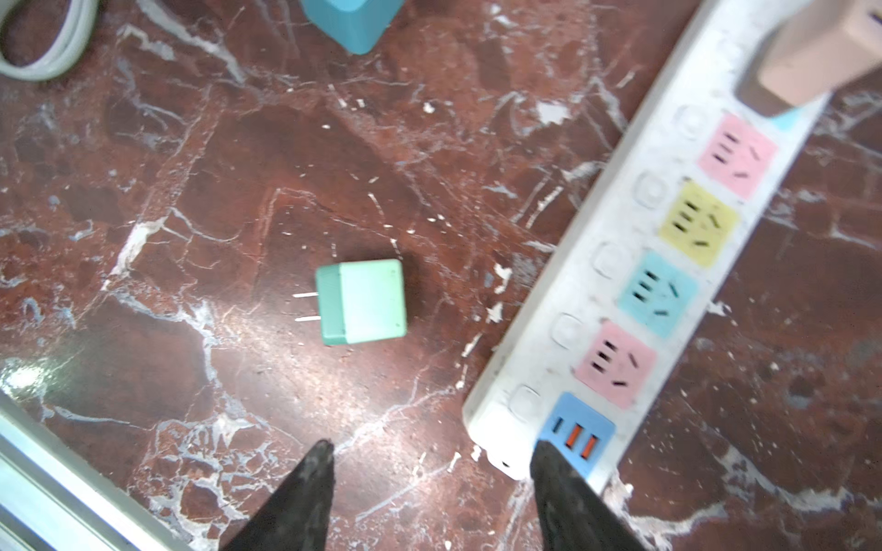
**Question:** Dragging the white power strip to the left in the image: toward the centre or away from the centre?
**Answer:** toward the centre

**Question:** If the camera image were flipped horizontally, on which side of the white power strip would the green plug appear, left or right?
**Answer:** right

